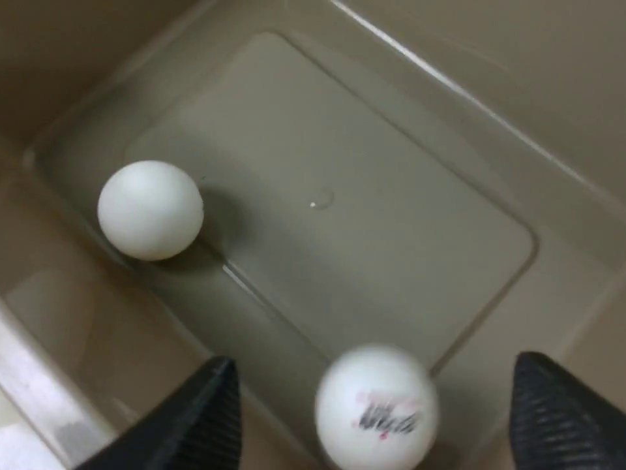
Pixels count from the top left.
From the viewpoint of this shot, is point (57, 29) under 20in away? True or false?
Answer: True
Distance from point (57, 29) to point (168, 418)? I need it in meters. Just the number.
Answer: 0.220
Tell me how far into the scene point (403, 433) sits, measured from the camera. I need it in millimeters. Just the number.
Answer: 186
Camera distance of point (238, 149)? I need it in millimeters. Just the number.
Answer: 276
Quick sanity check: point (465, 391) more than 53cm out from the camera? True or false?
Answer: False
